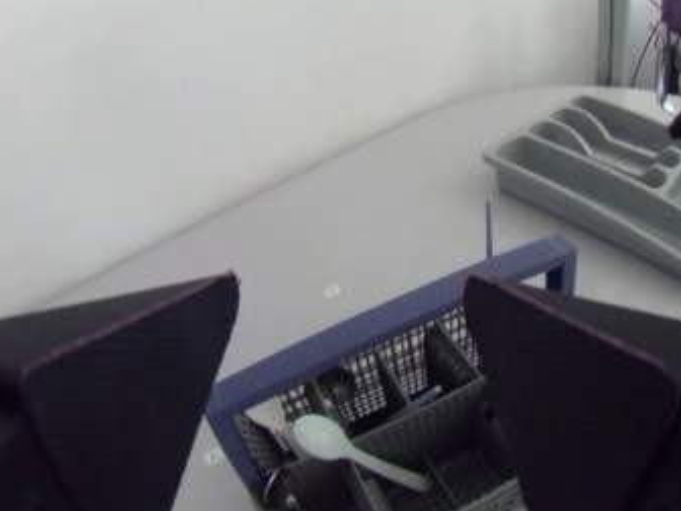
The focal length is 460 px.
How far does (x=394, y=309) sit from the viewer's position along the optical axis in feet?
0.698

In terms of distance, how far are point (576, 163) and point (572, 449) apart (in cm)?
59.1

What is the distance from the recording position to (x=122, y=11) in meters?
0.494

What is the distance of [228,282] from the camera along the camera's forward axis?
9.9cm

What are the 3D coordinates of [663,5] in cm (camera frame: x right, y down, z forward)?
(101.1, -72.8, 100.2)

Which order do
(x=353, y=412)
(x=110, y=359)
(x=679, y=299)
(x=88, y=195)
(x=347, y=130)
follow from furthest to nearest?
(x=347, y=130), (x=88, y=195), (x=679, y=299), (x=353, y=412), (x=110, y=359)

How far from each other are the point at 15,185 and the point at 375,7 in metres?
0.643

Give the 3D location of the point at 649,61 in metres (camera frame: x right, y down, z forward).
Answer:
(1.104, -0.641, 1.253)

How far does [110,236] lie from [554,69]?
112.7 centimetres

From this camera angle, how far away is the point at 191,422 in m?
0.085

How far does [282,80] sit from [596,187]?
0.495m

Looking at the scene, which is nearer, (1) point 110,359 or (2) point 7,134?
(1) point 110,359

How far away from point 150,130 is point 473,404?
0.547 metres

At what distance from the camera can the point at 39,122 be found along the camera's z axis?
0.502m

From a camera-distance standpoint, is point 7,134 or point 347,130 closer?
point 7,134

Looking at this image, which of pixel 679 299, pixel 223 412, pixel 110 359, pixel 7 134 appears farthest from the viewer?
pixel 7 134

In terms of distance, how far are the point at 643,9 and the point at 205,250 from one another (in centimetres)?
169.8

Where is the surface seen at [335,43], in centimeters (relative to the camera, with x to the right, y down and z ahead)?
(-1.0, -34.5, 69.6)

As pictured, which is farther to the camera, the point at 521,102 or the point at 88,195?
the point at 521,102

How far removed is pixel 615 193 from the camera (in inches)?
20.66

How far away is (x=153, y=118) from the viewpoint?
593 mm

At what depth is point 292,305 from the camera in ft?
1.753

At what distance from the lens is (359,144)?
81.8cm
